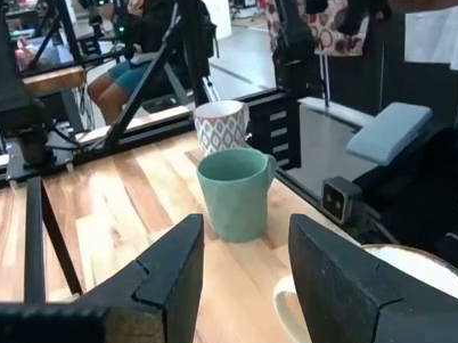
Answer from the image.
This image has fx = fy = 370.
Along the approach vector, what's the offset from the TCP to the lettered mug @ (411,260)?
12.4 centimeters
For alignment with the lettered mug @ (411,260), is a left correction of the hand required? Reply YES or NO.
NO
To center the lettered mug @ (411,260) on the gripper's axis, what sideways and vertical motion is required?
12.6 centimeters to the right / 9.4 centimeters down
